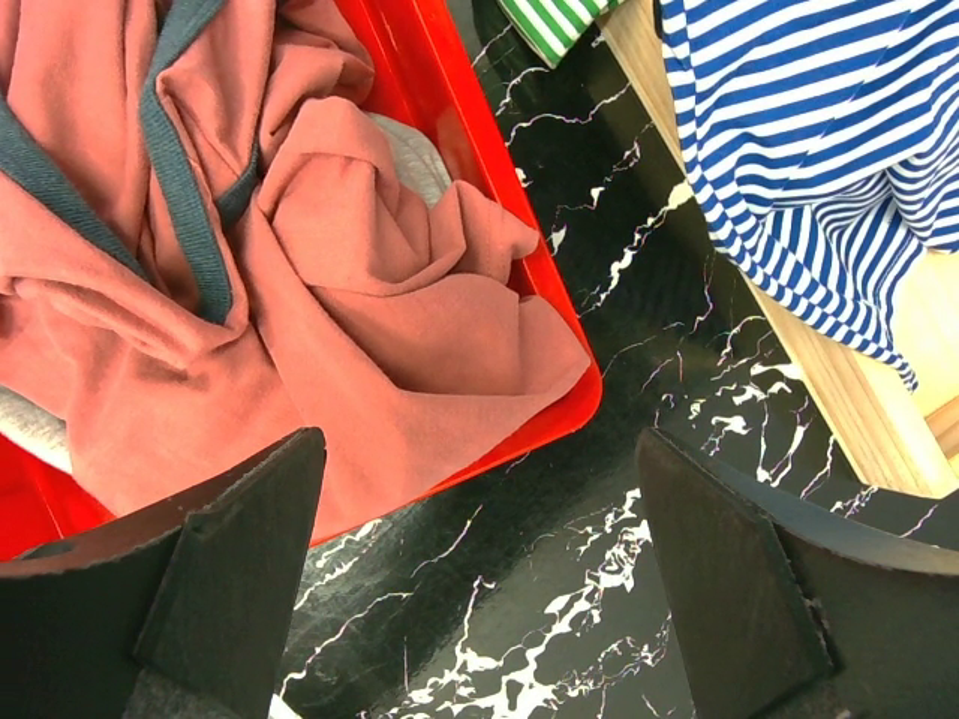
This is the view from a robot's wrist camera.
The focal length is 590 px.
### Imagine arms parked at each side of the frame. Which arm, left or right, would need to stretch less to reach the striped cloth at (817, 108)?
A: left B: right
B

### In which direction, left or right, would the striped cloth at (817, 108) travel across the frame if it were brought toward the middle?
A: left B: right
A

